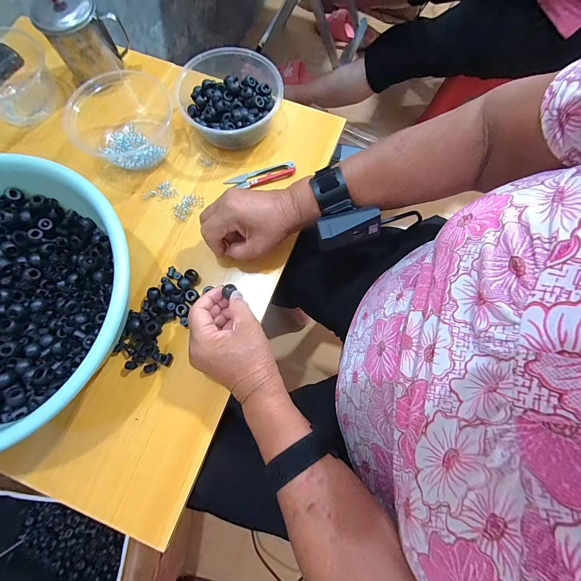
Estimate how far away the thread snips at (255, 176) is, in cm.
41.2
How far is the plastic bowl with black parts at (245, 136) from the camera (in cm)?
41.8
